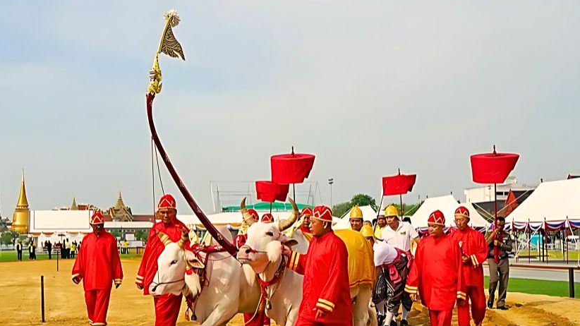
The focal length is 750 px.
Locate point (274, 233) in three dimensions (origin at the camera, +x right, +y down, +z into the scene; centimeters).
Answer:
(-17, 80, 850)

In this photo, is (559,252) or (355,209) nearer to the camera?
(355,209)

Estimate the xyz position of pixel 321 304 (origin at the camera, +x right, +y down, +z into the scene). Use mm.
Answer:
(311, 1405, 7415)

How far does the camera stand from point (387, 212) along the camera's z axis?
1261 cm

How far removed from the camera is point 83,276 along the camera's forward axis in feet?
39.4

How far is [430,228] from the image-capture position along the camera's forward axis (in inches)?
392

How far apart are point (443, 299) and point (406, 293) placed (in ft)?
11.1

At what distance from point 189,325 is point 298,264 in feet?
17.2

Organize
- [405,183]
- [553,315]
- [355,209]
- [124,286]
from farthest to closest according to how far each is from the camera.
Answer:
[124,286] > [405,183] > [553,315] > [355,209]

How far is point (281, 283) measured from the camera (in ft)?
27.9

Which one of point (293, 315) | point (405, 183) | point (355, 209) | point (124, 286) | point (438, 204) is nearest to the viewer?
point (293, 315)

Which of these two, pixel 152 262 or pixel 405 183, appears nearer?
pixel 152 262

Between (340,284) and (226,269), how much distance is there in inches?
77.0

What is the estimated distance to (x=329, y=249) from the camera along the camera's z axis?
764 cm

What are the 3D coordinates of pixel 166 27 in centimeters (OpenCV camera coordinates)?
(-163, -178, 992)

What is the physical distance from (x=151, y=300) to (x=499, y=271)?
8.62 meters

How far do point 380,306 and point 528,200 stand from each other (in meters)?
23.8

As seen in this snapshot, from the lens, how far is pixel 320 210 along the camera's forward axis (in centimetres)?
800

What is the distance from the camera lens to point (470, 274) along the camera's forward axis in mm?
10738

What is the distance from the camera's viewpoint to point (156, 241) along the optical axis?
32.0 ft

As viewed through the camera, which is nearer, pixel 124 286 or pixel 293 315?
pixel 293 315

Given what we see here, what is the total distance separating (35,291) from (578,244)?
53793 millimetres

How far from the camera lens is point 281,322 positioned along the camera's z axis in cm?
853
